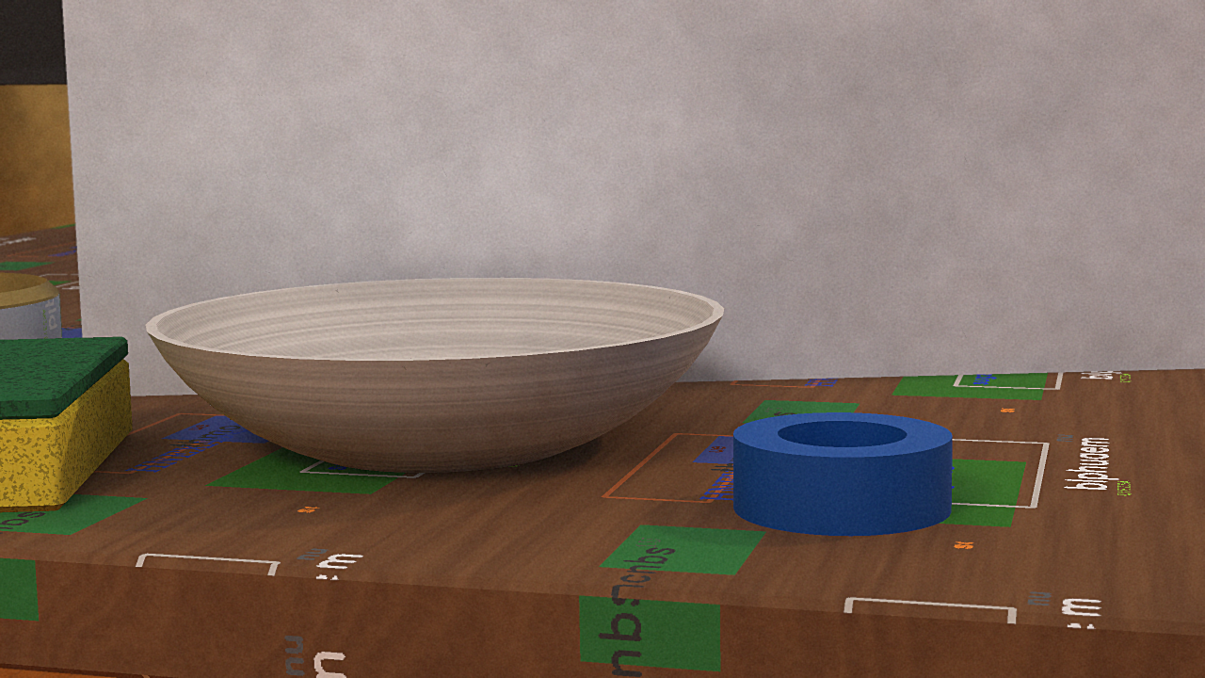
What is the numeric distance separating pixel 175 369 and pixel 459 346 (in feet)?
0.400

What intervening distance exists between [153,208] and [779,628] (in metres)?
0.318

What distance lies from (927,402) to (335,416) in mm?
212

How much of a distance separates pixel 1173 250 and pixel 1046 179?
0.170 ft

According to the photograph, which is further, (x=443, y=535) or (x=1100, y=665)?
(x=443, y=535)

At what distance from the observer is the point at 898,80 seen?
2.093ft

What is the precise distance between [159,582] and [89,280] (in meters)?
0.224

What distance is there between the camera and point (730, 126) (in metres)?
0.637

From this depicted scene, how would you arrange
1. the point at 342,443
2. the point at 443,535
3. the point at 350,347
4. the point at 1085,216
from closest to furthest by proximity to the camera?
the point at 443,535 → the point at 342,443 → the point at 350,347 → the point at 1085,216

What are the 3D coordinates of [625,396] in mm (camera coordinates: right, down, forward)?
(6, 15, 504)

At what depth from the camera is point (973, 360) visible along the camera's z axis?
65.4cm

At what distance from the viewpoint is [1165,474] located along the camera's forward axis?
0.502 meters

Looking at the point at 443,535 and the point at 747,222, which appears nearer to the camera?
the point at 443,535

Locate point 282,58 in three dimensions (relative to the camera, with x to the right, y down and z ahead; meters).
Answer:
(-0.106, -0.093, 0.625)

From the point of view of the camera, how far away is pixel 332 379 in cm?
47.4

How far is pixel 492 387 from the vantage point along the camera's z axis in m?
0.476

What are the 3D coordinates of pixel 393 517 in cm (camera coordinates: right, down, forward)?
(-5.2, 4.4, 46.9)

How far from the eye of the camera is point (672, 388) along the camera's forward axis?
638 mm

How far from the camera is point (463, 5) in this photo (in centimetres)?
62.6

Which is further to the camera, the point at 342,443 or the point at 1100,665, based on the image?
the point at 342,443

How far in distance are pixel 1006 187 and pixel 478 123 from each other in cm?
18.2

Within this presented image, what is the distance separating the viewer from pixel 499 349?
0.615 metres

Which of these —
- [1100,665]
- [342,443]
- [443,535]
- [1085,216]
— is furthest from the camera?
[1085,216]
